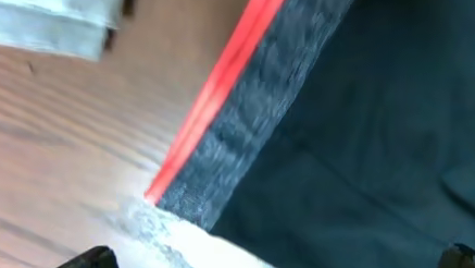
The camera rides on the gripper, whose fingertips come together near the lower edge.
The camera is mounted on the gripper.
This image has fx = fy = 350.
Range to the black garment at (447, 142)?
Roughly 24 cm from the viewpoint.
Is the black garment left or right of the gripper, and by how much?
Roughly 12 cm to the right.
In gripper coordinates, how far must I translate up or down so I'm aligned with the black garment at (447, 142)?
Shift 4 cm down.
